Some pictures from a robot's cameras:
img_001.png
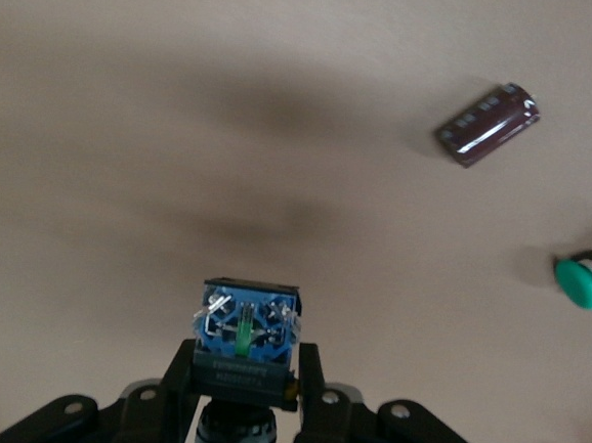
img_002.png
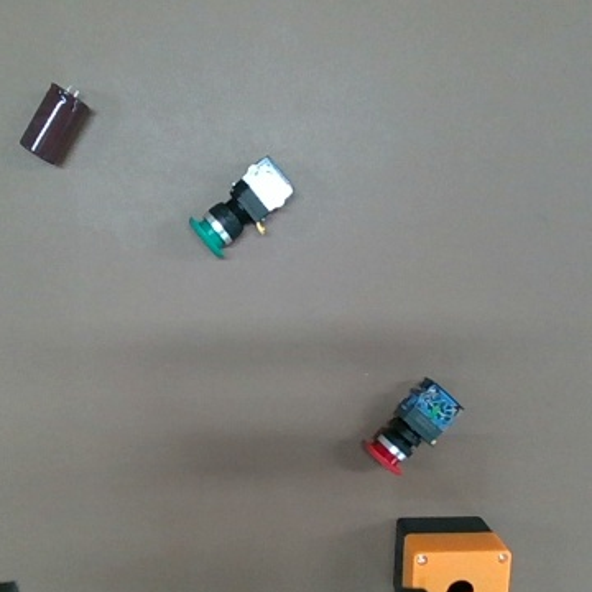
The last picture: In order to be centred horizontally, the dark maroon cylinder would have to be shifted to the right.
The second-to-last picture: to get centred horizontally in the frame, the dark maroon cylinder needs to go left.
